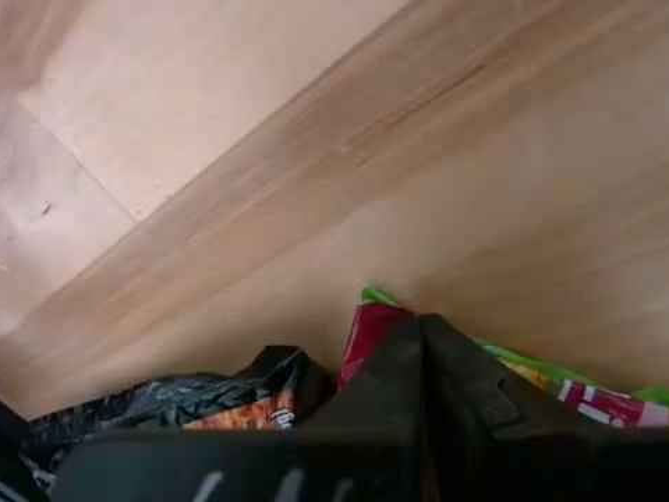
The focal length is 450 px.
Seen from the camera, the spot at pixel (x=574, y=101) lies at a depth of 2.6 in.
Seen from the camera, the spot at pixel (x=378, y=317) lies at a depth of 3.9 in.
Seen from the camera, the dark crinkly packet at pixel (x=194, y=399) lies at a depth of 4.6 in.
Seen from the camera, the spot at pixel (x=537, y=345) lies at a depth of 3.6 in.
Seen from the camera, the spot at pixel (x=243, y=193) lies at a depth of 3.8 in.
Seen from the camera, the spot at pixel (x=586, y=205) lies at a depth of 2.9 in.
